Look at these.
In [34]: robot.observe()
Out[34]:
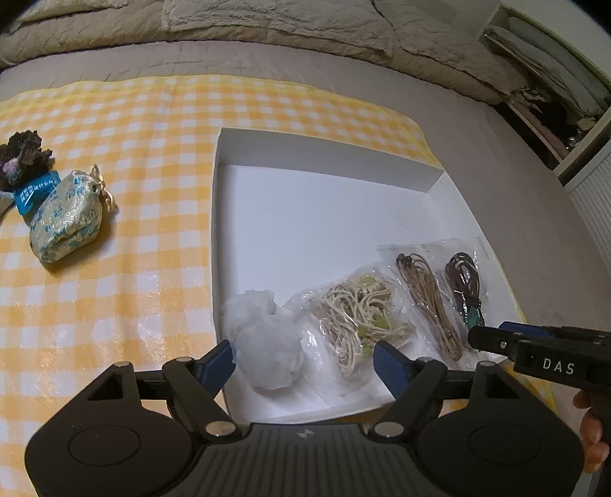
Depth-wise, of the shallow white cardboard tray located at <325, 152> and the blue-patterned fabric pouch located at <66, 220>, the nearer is the blue-patterned fabric pouch.
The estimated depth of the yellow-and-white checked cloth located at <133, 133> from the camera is 281 millimetres.
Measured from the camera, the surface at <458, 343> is 252 millimetres away.
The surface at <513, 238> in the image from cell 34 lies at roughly 438 millimetres from the camera.
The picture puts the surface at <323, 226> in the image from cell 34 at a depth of 290 millimetres.
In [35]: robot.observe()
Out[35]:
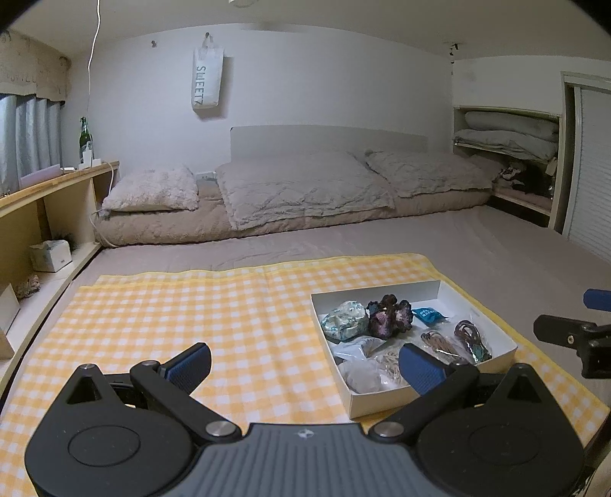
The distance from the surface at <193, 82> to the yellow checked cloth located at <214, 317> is 1049 millimetres.
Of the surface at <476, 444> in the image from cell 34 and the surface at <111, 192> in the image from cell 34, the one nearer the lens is the surface at <476, 444> in the image from cell 34.
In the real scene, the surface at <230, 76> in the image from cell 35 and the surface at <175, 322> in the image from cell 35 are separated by 1151 millimetres, point to point.
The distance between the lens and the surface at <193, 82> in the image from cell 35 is 948 millimetres.
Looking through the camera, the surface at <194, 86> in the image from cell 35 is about 955 millimetres away.
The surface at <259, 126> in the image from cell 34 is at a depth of 348 millimetres.
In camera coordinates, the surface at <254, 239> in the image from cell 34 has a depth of 256 millimetres.
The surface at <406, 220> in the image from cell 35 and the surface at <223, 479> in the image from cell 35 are 1244 millimetres apart.
